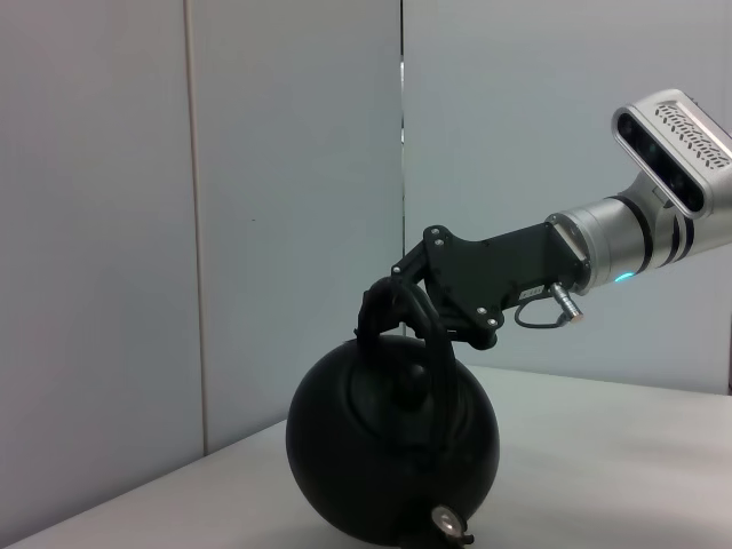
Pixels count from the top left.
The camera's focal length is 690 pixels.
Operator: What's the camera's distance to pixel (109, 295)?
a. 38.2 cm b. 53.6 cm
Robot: b.
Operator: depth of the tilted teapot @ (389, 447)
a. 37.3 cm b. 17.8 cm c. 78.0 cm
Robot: a.
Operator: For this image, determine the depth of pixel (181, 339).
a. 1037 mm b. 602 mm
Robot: b.
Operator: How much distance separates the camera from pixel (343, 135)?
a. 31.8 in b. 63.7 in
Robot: a.
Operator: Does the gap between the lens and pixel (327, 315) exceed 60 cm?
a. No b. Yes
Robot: b.
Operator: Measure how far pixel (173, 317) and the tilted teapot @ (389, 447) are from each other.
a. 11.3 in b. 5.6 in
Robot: a.
